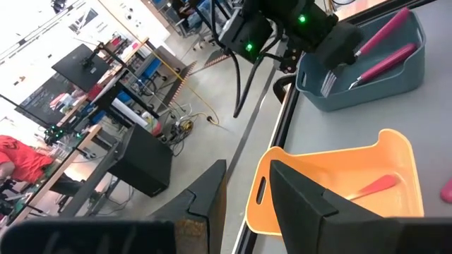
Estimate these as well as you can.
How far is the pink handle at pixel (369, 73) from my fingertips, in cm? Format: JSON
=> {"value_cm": 43.9}
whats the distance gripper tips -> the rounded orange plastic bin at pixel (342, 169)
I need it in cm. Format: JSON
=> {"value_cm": 30.1}
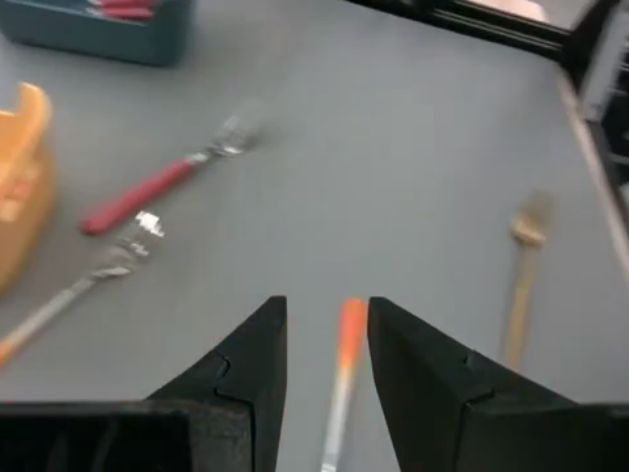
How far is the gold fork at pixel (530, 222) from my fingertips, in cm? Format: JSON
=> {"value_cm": 35.2}
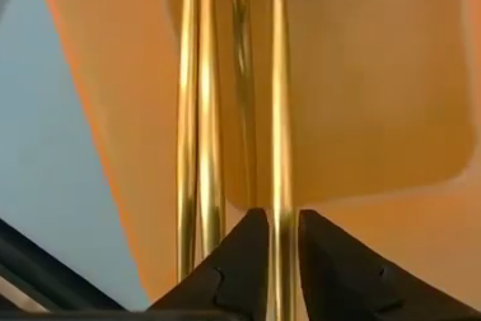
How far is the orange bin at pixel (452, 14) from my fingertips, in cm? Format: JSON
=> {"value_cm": 10.1}
